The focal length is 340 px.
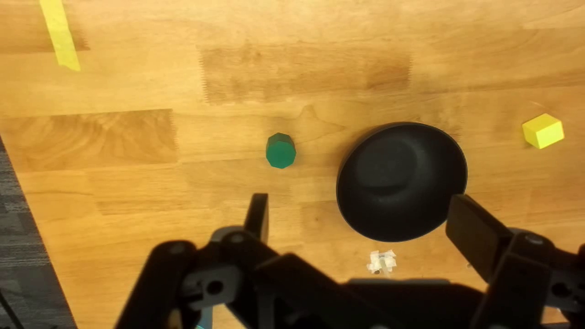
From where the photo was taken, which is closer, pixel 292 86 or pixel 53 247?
pixel 292 86

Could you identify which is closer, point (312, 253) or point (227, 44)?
point (227, 44)

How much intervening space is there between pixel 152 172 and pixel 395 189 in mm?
355

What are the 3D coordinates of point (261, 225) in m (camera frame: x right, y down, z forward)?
(-0.012, 0.022, 0.127)

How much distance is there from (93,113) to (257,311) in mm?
437

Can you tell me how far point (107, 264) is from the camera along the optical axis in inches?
21.01

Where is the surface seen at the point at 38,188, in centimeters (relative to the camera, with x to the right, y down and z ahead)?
(-36.2, 3.1, 47.6)

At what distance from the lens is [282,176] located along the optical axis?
491mm

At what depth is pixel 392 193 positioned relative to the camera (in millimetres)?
506

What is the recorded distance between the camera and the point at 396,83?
446 mm

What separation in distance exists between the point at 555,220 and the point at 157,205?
63.1 cm

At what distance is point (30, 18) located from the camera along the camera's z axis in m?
0.393

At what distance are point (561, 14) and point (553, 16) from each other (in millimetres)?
11

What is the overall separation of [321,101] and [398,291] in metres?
0.377

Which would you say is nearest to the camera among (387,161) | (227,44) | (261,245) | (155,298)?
(155,298)

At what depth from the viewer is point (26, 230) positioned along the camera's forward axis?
4.330ft

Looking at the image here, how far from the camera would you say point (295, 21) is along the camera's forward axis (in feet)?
1.343

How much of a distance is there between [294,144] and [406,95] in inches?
6.52

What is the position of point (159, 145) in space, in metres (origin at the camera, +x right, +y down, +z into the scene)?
(-0.185, -0.029, 0.462)

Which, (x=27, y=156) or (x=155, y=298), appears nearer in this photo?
(x=155, y=298)

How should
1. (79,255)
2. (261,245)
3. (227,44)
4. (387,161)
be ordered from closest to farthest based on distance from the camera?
(261,245) < (227,44) < (387,161) < (79,255)

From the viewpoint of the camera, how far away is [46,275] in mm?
1408

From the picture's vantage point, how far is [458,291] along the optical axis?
0.305ft
